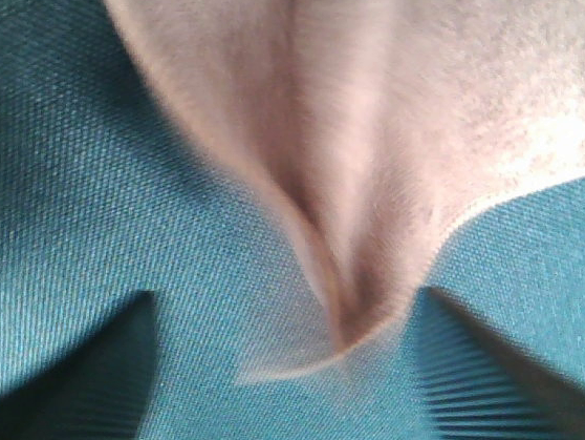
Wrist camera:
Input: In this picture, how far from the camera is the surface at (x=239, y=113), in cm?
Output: 14.4 centimeters or so.
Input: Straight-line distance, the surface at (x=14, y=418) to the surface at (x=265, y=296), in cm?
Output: About 12.4 centimeters, straight-line.
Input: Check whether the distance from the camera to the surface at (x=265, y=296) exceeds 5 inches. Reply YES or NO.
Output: YES
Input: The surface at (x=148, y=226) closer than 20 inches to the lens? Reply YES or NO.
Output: YES
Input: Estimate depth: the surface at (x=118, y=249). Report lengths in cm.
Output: Roughly 17.6 centimeters from the viewpoint.
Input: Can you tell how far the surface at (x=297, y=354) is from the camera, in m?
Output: 0.213 meters or so.
